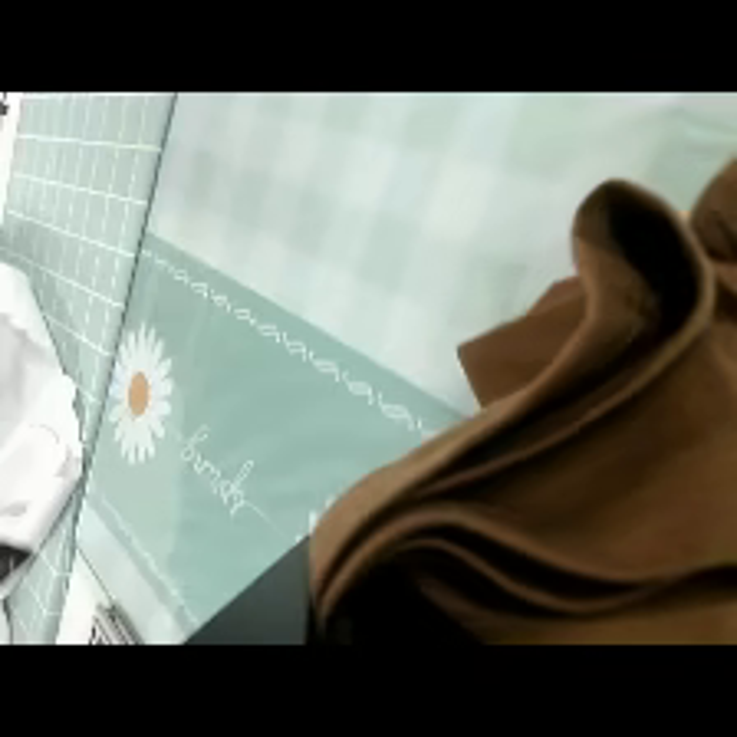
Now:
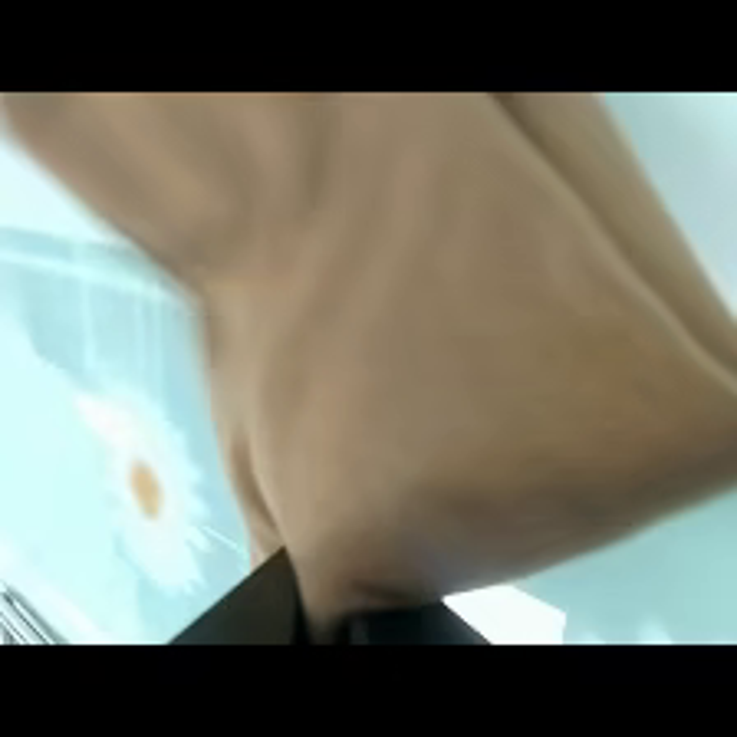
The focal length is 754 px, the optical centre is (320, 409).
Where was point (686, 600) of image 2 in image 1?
out of view
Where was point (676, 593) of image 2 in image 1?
out of view
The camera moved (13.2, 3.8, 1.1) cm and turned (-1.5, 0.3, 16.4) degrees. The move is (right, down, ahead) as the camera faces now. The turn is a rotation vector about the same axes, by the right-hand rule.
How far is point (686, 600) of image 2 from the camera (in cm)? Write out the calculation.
In image 1: out of view, so can't triangulate
Depth ≈ 21.3 cm
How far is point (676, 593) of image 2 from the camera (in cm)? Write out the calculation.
In image 1: out of view, so can't triangulate
Depth ≈ 21.5 cm
